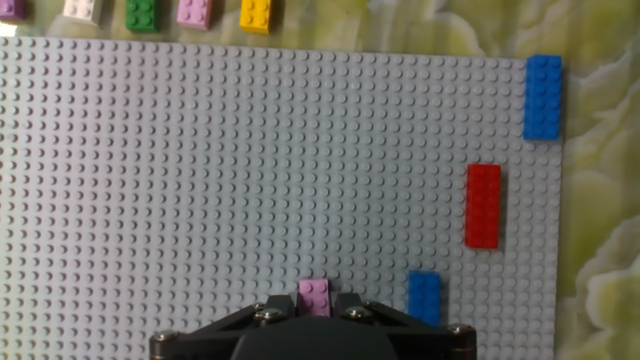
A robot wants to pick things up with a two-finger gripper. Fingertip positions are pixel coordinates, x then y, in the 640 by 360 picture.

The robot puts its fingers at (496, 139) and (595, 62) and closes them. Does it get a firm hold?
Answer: No

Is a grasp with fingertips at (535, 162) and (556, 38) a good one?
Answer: Yes

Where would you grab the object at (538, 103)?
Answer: [[506, 96], [574, 103]]

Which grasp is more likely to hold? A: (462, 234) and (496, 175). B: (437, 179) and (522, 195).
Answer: B

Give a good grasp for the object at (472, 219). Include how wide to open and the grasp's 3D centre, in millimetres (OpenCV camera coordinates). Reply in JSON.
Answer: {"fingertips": [[445, 202], [513, 206]], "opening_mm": 39, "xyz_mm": [90, 16, 260]}

